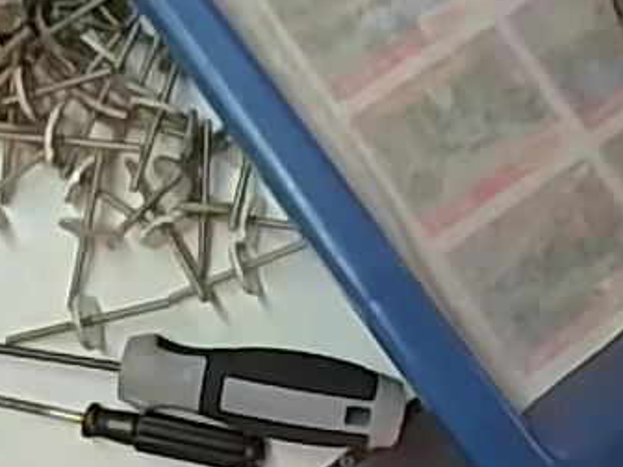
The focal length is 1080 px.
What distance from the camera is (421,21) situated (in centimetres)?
31.9

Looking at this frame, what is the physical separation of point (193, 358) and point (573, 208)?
11.9 centimetres

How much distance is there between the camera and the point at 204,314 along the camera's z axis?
0.311 meters

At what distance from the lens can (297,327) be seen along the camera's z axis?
0.312m

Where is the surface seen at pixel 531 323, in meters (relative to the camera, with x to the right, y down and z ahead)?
(0.064, 0.026, 0.310)

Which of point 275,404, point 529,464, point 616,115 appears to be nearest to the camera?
point 529,464

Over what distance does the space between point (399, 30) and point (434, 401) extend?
12.4 cm

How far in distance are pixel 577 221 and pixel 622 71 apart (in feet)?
0.160

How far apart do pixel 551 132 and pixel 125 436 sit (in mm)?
151

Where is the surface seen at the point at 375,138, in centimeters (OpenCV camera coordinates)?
(1.9, -2.8, 31.2)

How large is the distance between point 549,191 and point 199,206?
4.04 inches

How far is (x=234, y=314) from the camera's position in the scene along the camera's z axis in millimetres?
312

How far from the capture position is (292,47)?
0.313 m

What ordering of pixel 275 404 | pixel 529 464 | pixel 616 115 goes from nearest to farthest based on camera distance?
pixel 529 464
pixel 275 404
pixel 616 115

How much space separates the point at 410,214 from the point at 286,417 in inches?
2.70

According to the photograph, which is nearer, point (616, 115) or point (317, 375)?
point (317, 375)

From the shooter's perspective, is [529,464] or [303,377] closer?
[529,464]

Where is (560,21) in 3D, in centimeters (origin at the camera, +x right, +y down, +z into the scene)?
(7.6, -6.5, 32.4)

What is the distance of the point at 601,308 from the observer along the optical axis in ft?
1.021

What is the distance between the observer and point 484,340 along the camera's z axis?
12.10 inches

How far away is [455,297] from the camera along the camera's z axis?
30.8 centimetres

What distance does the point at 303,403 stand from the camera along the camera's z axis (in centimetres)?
28.8

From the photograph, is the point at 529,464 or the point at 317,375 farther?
the point at 317,375
